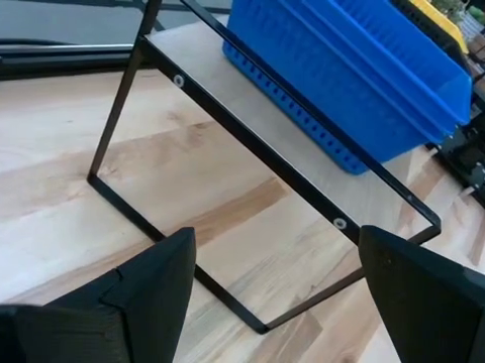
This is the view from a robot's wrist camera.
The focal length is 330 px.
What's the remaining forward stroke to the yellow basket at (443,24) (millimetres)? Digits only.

309

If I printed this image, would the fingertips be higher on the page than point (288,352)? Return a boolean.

true

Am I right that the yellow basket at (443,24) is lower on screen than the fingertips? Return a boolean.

false

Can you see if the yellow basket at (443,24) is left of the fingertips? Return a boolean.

false

